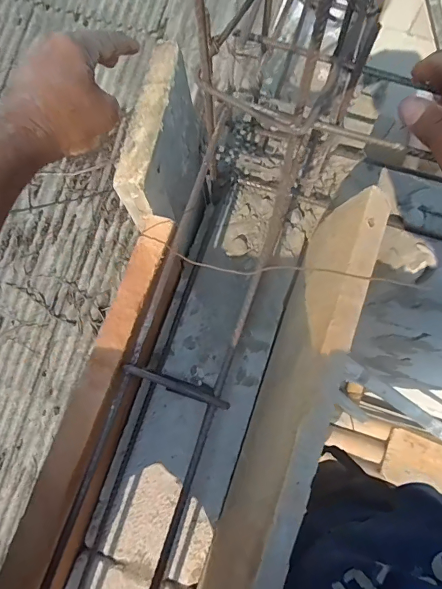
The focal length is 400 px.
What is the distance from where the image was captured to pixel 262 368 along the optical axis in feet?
1.165

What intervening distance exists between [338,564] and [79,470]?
0.219m

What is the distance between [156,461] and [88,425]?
0.422 feet

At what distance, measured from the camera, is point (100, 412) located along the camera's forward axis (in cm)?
23.3

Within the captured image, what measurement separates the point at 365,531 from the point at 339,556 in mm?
60

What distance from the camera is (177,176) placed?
296mm

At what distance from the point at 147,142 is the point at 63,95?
0.304 ft

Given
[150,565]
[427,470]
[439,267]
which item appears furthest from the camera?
[427,470]

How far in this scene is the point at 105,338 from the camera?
23.9 cm

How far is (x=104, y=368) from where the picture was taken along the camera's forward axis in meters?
0.235

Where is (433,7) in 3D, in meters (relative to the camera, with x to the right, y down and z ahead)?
(0.679, -0.918, 1.283)

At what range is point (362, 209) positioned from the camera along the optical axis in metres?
0.265

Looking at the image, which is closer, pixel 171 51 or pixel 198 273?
pixel 171 51

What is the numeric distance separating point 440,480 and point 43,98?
157.3 centimetres

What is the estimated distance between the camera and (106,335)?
0.788ft

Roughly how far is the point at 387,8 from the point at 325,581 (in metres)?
1.707

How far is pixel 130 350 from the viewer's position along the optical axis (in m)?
0.243

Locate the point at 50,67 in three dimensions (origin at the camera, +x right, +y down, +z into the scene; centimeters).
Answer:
(-11.8, -15.7, 27.8)

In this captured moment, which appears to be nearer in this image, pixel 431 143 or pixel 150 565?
pixel 431 143

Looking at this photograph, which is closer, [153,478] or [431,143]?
[431,143]

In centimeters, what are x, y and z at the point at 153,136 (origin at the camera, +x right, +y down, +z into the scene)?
(-4.0, -9.3, 23.5)

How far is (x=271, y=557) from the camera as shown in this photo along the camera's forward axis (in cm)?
21.6

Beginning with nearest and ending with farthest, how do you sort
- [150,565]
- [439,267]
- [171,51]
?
[171,51] → [150,565] → [439,267]
